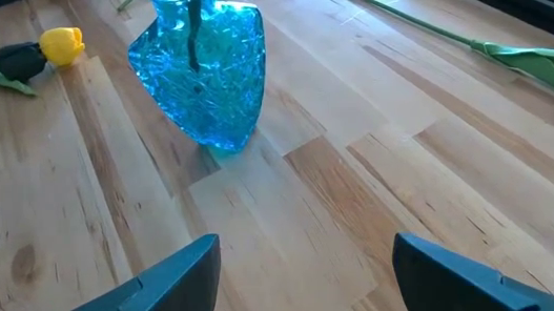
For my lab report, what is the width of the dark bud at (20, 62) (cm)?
About 4.4 centimetres.
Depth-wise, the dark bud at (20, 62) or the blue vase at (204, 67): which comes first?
The blue vase.
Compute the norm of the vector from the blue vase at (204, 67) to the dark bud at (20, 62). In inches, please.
About 10.4 inches.
